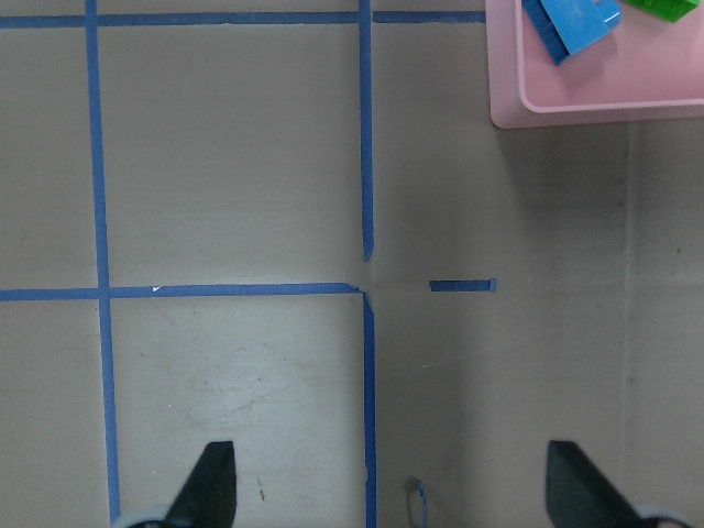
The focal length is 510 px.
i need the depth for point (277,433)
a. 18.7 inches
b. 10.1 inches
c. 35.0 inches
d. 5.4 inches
a
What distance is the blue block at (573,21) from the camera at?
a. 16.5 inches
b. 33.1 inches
a
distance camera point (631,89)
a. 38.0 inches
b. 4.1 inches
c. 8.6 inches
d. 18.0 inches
d
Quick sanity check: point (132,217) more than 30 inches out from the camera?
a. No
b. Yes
a
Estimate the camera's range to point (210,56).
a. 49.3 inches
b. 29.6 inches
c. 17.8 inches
c
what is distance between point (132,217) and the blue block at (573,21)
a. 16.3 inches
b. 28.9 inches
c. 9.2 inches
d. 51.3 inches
a
